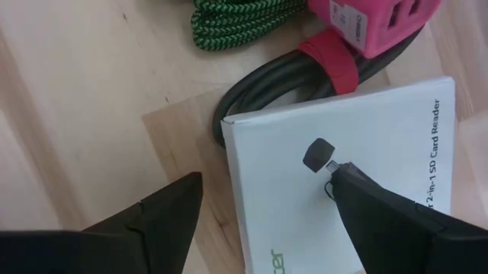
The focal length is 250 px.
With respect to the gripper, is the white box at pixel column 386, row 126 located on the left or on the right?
Right
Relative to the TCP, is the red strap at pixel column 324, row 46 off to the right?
Yes
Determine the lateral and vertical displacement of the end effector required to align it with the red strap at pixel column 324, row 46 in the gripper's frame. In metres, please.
0.021 metres right / 0.056 metres up
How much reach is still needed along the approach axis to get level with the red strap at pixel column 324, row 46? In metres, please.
Approx. 0.010 metres
